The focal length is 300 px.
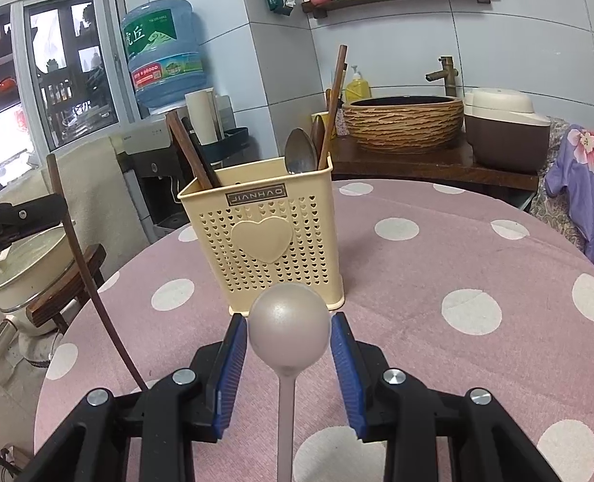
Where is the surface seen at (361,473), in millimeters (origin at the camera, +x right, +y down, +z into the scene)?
(47, 162, 156)

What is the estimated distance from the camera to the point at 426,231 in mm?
409

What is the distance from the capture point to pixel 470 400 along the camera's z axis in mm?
59

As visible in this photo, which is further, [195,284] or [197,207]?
[195,284]

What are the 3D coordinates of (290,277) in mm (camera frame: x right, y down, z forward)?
(-7, 36, 295)

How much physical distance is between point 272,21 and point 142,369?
1.073 meters

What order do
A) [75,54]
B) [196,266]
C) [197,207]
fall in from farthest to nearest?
1. [75,54]
2. [196,266]
3. [197,207]

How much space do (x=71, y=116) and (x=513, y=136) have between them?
139.1 cm

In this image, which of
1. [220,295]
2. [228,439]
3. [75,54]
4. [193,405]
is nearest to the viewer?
[193,405]

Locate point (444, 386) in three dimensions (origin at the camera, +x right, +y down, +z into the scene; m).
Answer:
(0.123, 0.119, 0.201)

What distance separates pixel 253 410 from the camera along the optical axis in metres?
0.218

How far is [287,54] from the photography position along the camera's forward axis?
924 mm

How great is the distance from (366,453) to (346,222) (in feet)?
1.190

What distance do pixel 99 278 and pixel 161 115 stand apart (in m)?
0.512

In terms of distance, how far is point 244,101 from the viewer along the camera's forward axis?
3.020 feet

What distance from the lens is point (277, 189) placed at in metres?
0.243

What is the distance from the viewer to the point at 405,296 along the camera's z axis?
1.003ft

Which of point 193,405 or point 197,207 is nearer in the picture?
point 193,405

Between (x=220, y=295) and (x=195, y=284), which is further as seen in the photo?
(x=195, y=284)

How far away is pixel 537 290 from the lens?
0.254m

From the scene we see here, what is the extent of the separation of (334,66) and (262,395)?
122.0cm

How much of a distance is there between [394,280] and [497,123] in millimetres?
474

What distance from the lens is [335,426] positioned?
0.194m
